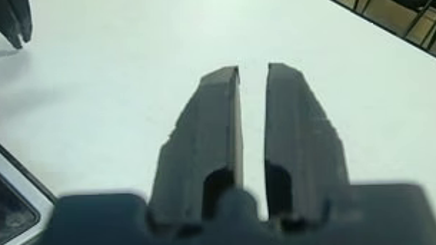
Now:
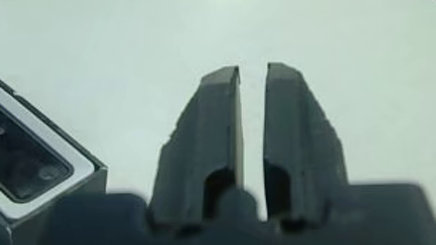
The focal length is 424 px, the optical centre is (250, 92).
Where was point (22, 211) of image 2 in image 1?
out of view
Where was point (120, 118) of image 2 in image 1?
[93, 160]
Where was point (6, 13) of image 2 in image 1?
out of view
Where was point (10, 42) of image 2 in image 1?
out of view
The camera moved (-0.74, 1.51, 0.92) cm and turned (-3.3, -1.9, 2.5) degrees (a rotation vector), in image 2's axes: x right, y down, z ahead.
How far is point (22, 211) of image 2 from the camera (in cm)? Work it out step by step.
Match in image 1: out of view, so can't triangulate
Depth by eye ≈ 16.9 cm
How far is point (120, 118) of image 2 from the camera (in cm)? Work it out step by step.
Match in image 1: (93, 160)
Lens distortion: small
With the camera's turn undone = (93, 160) rotated by (3.3, 1.9, -2.5) degrees = (112, 141)
Shift in y = 141 - 118 = 23 px
Pixels from centre = 141 - 92 = 49 px
Depth = (focal length * move down - pixels from centre * move ahead) / shift = (424 * 1.51 - 49 * 0.92) / 23 = (640.24 - 45.08) / 23 = 595.16 / 23 = 25.9 cm
